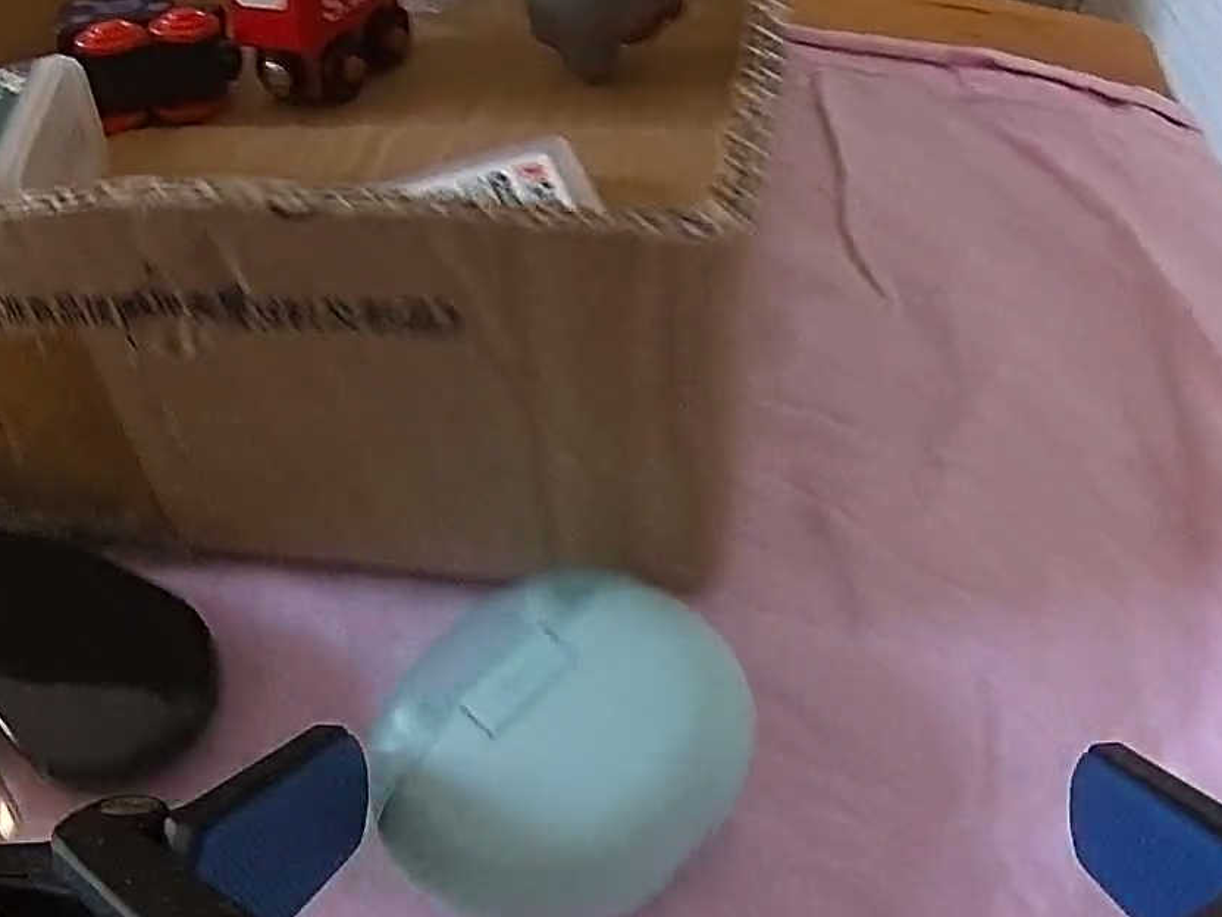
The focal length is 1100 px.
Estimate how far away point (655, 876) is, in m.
0.125
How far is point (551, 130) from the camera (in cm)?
25.6
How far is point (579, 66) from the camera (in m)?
0.269
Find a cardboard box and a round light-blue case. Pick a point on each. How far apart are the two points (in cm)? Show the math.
Cardboard box: at (225, 349), depth ≈ 14.1 cm
Round light-blue case: at (567, 745), depth ≈ 12.6 cm
Gap across the image ≈ 7.2 cm
Depth gap = 14.1 - 12.6 = 1.5 cm
Distance = sqrt(gap across the image^2 + depth gap^2) = sqrt(7.2^2 + 1.5^2) = 7.4 cm
